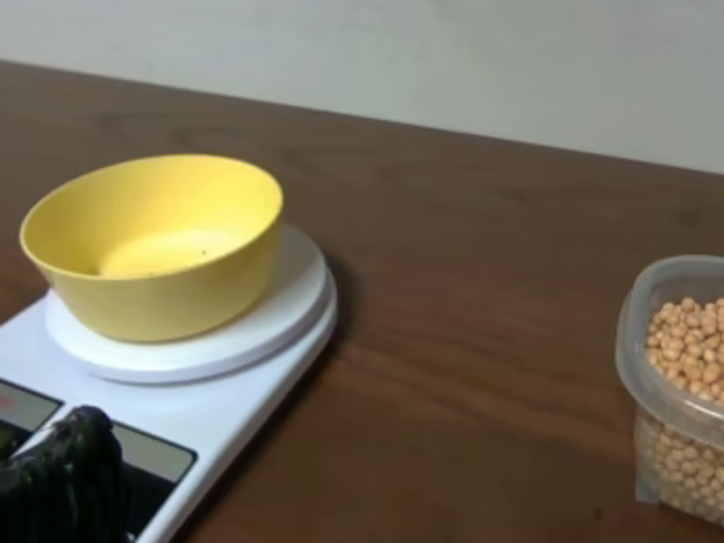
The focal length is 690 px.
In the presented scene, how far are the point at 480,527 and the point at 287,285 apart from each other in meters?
0.156

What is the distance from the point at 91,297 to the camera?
0.309 metres

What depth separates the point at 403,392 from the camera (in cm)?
35.1

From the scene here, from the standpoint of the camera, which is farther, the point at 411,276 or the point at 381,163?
the point at 381,163

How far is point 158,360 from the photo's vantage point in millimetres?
320

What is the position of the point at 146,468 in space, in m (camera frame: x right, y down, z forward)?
(-0.086, 0.079, 0.294)

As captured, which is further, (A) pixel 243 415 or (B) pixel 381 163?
(B) pixel 381 163

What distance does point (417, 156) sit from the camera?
22.99 inches

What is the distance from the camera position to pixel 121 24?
727 mm

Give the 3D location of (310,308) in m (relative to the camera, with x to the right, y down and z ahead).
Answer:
(-0.025, 0.018, 0.355)

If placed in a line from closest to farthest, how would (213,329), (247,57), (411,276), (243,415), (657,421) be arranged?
(657,421), (243,415), (213,329), (411,276), (247,57)

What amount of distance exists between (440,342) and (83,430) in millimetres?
298

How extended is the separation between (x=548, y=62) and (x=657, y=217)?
16.7 centimetres

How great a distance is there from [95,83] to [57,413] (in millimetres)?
540

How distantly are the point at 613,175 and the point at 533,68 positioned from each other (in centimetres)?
11.5

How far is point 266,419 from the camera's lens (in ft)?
1.121

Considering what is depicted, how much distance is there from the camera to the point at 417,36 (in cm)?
59.4

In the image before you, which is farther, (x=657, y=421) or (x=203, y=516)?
(x=203, y=516)

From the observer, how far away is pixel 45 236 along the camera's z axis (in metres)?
0.345

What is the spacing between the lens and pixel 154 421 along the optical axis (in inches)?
12.32

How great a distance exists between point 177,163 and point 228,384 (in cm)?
13.0

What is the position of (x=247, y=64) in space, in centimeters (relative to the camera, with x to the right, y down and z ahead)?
(-11.1, -20.6, 68.7)

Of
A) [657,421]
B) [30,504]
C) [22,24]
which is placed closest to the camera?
[30,504]
